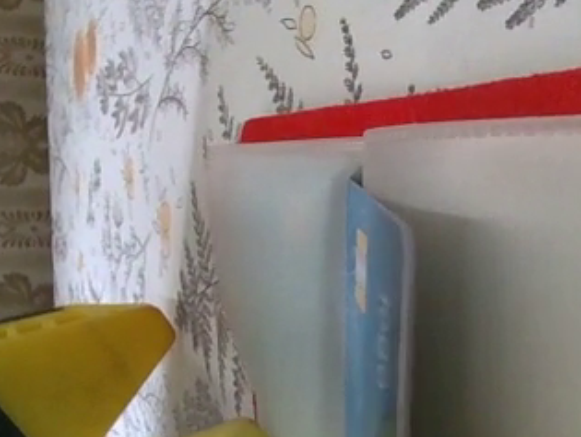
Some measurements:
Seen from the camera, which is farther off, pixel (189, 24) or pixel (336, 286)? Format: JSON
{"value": "pixel (189, 24)"}
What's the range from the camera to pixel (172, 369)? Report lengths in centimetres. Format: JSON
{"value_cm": 26.3}
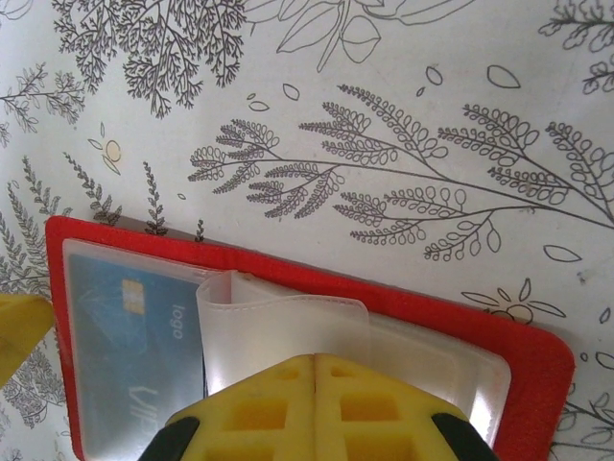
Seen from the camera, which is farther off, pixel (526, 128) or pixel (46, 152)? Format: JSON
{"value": "pixel (46, 152)"}
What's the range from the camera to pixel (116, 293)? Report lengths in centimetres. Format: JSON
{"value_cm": 12.2}
